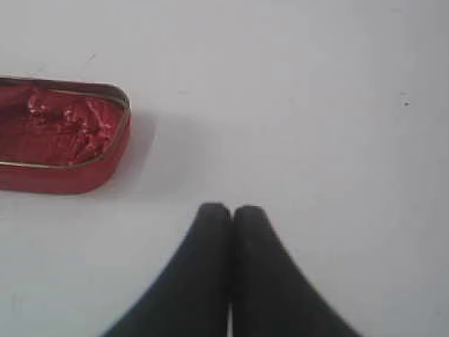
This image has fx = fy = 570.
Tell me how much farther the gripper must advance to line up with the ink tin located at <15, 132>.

23 centimeters

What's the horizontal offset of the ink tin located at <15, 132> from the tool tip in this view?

13 centimeters left

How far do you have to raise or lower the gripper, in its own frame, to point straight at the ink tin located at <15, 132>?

8 centimeters down

